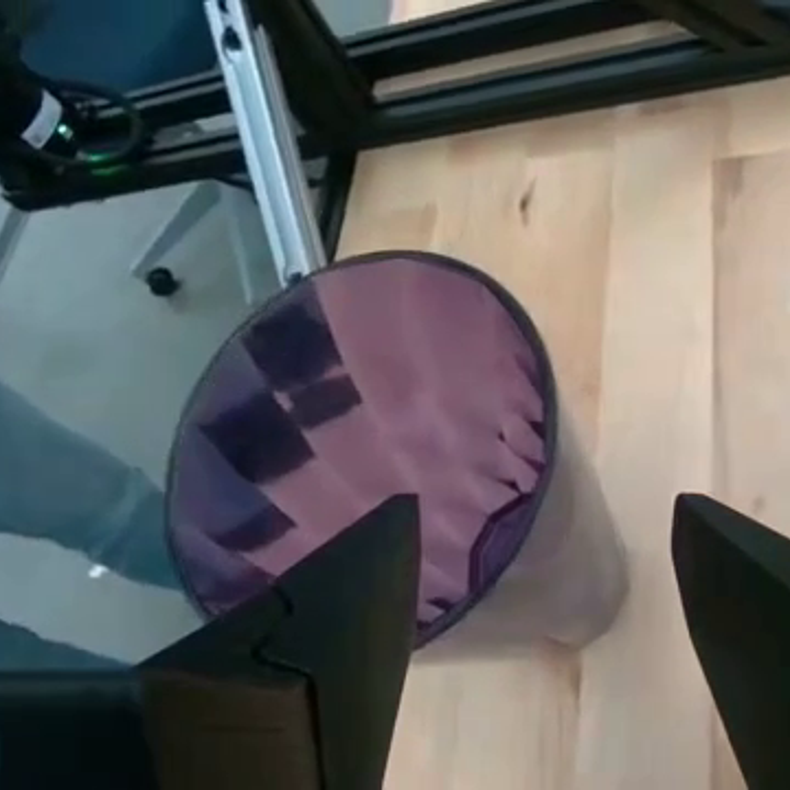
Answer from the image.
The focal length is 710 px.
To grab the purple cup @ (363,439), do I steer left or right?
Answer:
Left
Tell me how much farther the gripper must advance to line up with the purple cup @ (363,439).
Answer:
0.06 m
